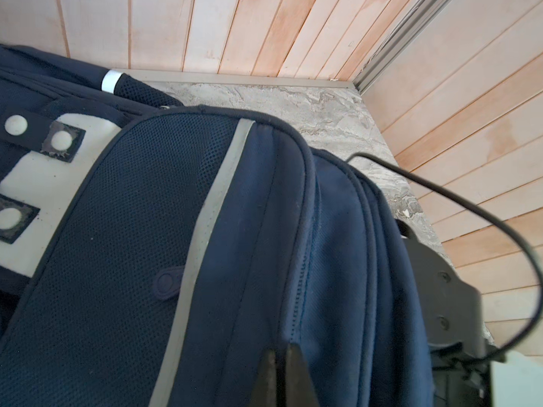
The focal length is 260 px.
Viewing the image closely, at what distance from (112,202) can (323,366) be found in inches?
5.45

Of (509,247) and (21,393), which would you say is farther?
(509,247)

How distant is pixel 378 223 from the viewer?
119 millimetres

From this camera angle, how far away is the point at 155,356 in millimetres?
110

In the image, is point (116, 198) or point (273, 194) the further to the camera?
point (116, 198)

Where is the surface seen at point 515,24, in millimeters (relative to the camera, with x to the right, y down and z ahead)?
(446, -305, 458)

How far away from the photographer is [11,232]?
159mm

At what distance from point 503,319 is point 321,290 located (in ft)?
2.40

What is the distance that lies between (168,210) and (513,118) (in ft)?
2.14

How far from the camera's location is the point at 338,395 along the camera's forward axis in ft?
0.27

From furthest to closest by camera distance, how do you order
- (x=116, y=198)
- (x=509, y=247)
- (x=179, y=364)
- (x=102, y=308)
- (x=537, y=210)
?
1. (x=509, y=247)
2. (x=537, y=210)
3. (x=116, y=198)
4. (x=102, y=308)
5. (x=179, y=364)

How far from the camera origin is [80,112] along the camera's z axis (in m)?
0.21

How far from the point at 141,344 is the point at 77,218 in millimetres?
80

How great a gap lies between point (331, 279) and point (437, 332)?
0.06 meters

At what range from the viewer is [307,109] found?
0.51m

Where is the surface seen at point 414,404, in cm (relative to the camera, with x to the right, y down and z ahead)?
(5.0, 6.6, 8.5)

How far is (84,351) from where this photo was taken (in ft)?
0.38

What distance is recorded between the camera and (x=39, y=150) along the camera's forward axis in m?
0.19

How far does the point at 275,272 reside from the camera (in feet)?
0.32

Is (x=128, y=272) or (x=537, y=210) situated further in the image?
(x=537, y=210)

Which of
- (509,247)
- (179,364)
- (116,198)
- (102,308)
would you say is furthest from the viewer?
(509,247)

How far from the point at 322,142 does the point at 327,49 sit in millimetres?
198

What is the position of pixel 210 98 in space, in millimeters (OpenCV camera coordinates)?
(-94, -151, 404)
